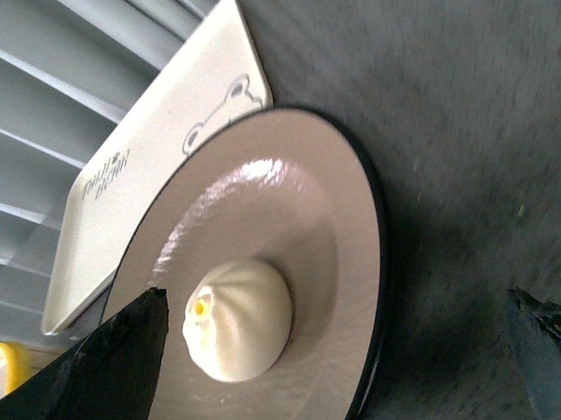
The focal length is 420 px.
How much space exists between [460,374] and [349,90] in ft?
0.622

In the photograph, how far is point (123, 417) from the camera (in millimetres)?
81

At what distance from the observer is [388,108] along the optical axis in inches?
9.67

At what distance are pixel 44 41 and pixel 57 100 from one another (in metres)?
0.105

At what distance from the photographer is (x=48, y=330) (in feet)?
1.584

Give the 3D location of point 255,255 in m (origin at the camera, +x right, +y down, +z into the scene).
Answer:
(-0.015, 0.027, 0.250)

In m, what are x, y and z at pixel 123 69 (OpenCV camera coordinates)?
(-0.232, -0.209, 0.616)

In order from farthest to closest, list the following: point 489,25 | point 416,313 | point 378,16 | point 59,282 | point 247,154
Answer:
point 59,282
point 378,16
point 247,154
point 489,25
point 416,313

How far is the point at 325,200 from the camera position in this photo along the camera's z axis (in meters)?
0.201

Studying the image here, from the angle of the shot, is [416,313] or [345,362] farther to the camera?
[416,313]

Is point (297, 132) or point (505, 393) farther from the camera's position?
point (297, 132)

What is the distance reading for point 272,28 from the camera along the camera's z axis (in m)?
0.402

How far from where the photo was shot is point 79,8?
52.3 cm

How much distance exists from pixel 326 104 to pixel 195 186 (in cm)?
10.9

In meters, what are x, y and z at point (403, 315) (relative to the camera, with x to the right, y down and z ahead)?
(0.056, 0.048, 0.187)

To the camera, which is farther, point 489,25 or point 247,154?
point 247,154

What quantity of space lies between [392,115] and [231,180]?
0.109 metres

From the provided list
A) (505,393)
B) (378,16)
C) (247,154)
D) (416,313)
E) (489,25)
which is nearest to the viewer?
(505,393)

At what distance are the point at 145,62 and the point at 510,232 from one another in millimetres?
601

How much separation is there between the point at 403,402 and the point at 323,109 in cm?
19.4

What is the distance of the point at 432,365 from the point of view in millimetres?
169

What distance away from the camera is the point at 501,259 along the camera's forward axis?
166 millimetres

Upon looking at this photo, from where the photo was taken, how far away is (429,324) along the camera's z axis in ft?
0.581
